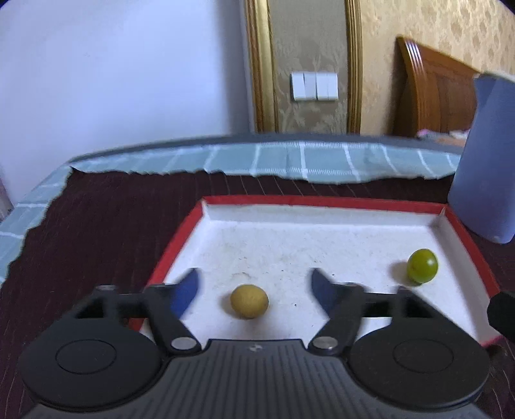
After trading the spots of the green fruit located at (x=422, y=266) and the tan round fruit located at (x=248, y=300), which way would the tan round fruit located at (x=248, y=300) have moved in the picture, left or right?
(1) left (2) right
2
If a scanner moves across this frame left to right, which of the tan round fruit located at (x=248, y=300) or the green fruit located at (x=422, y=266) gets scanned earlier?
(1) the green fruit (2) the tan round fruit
2
